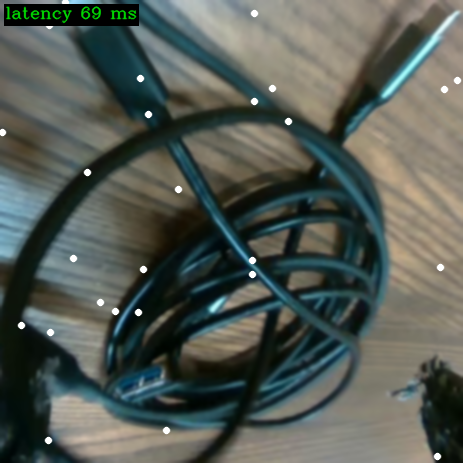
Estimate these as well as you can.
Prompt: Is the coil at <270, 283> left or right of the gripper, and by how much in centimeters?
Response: 1.1 cm right

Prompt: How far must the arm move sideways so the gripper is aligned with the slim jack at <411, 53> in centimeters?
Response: 5.4 cm right

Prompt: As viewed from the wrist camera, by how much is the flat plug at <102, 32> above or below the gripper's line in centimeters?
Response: 7.2 cm up

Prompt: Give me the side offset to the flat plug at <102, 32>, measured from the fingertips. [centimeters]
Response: 3.0 cm left

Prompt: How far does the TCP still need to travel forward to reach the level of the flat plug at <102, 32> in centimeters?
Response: Roughly 3.6 cm

